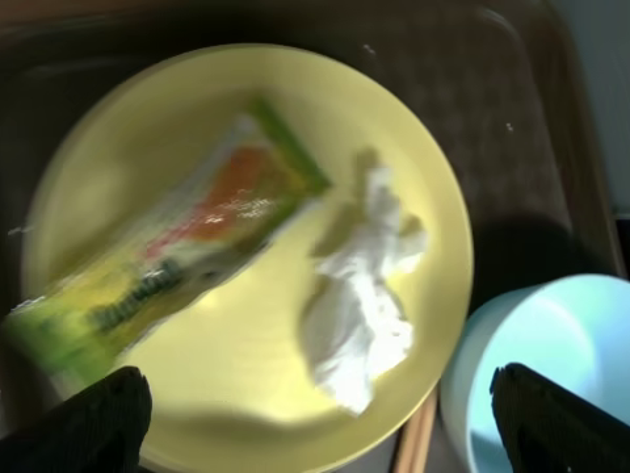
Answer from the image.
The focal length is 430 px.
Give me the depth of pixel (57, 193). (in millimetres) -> ~161 millimetres
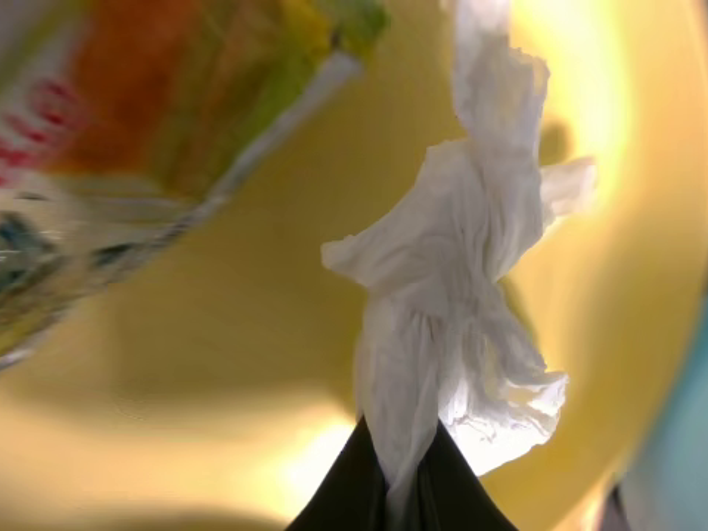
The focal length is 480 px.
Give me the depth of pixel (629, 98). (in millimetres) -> ~95 millimetres
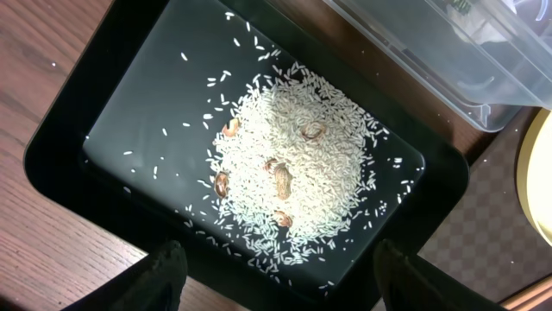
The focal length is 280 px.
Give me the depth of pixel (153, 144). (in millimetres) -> ~221 millimetres
